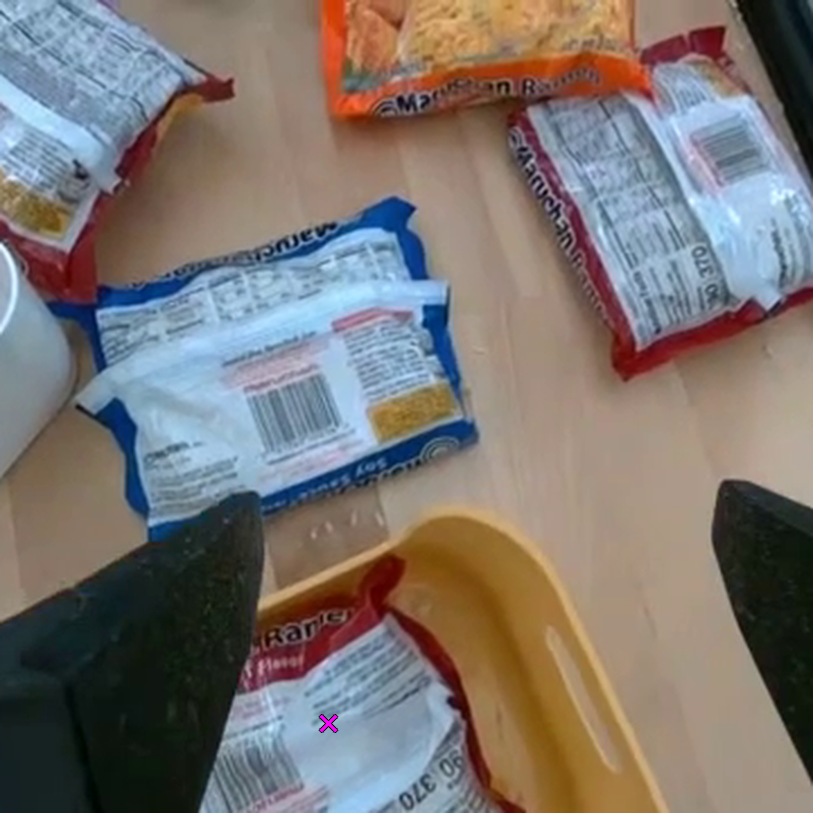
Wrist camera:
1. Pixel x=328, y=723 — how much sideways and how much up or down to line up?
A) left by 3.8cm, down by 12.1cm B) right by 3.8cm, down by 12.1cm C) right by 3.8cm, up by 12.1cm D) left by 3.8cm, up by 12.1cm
A
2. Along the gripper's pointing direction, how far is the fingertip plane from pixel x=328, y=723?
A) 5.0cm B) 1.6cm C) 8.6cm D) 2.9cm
C
